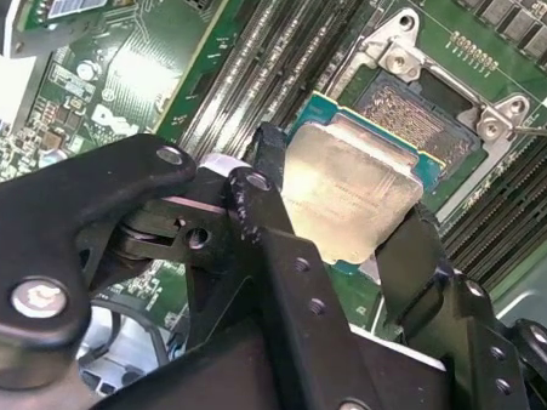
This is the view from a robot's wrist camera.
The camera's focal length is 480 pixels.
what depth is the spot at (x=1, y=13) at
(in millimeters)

121 mm.

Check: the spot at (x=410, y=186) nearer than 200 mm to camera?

Yes.

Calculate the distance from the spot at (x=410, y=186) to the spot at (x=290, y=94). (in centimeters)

7.2 cm.

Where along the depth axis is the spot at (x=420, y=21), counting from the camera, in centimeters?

17.4 cm.

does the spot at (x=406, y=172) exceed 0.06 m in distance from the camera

Yes.

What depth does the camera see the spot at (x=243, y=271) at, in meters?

0.091 m.

